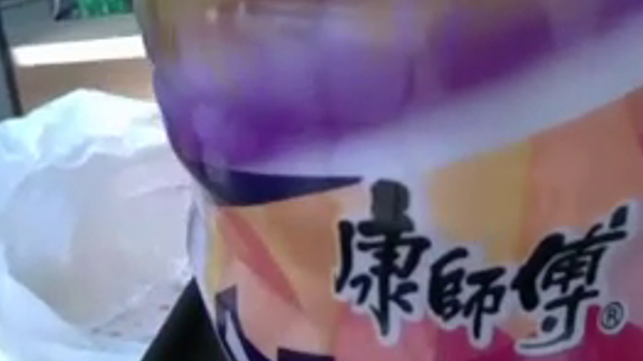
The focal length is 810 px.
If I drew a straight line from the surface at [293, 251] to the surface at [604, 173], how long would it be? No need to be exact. 3cm.
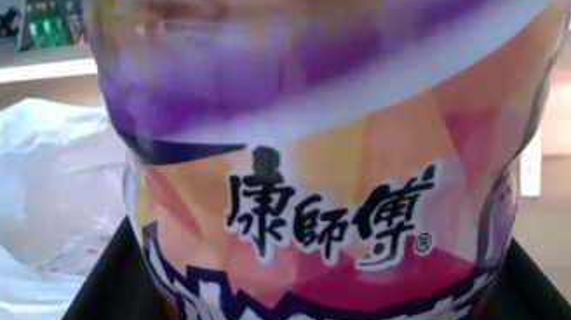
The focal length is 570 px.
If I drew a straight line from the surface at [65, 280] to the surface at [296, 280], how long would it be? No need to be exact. 53cm.
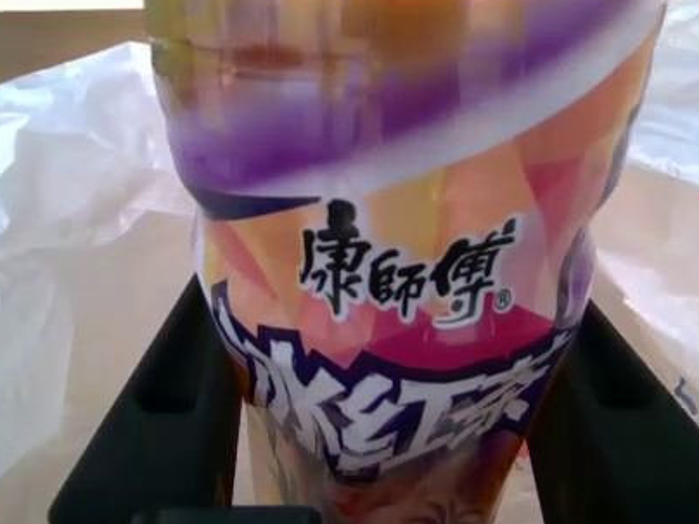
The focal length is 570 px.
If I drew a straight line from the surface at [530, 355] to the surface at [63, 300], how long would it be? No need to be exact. 13cm.
